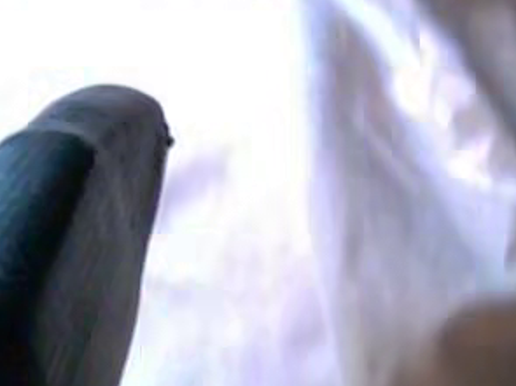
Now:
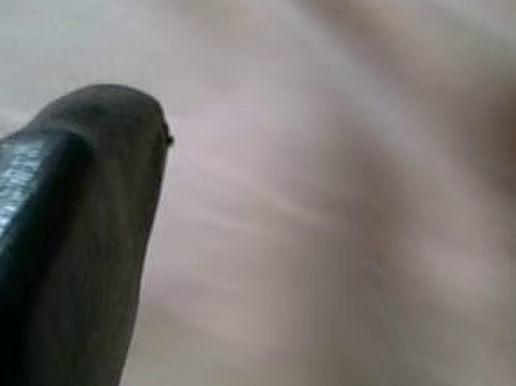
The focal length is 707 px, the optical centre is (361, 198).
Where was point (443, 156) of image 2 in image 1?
[359, 7]
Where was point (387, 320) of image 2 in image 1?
[342, 114]
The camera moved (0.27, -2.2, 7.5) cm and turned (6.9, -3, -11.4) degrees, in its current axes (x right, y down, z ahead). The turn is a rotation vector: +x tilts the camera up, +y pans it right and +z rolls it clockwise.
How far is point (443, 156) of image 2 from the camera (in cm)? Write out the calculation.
Match in image 1: (359, 7)
Lens distortion: small
Corrected for the turn = (359, 7) rotated by (-6.9, 3, 11.4) degrees = (424, 102)
Parallax in y = 102 - 156 = -54 px
Pixels from centre = 102 - 198 = -96 px
Depth = (focal length × move down - pixels from centre × move ahead) / parallax = (707 × (-2.2) - (-96) × 7.5) / (-54) = (-1555.4 - (-720)) / (-54) = -835.4 / (-54) = 15.5 cm
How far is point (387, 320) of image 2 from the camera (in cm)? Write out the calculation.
Match in image 1: (342, 114)
Lens distortion: small
Corrected for the turn = (342, 114) rotated by (-6.9, 3, 11.4) degrees = (387, 201)
Parallax in y = 201 - 320 = -119 px
Pixels from centre = 201 - 198 = 3 px
Depth = (focal length × move down - pixels from centre × move ahead) / parallax = (707 × (-2.2) - 3 × 7.5) / (-119) = (-1555.4 - 22.5) / (-119) = -1577.9 / (-119) = 13.3 cm
